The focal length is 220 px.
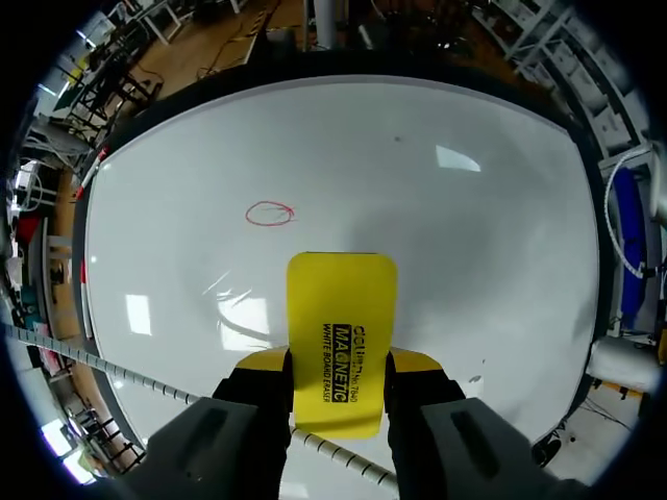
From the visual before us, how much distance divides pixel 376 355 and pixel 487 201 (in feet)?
0.594

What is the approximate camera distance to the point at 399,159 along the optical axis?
0.176 meters

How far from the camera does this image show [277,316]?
17.3cm

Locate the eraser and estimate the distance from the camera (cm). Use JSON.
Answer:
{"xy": [343, 338], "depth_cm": 8.9}

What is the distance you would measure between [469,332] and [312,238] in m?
0.168

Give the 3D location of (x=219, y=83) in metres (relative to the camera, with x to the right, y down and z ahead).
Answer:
(-0.151, -0.216, 0.182)

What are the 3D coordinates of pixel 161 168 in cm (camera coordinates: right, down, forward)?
(-21.0, -10.2, 18.0)

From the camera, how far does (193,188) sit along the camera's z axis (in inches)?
7.01

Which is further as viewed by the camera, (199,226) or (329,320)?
(199,226)

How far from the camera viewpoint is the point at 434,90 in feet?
0.583

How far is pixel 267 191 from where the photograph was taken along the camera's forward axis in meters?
0.177

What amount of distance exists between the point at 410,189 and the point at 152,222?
26.9 cm

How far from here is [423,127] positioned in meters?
0.177

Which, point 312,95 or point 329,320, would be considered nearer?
point 329,320

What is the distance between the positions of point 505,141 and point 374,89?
16.3cm

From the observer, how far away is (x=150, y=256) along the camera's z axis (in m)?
0.176

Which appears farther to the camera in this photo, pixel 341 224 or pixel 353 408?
pixel 341 224

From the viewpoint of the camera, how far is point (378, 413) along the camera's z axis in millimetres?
87
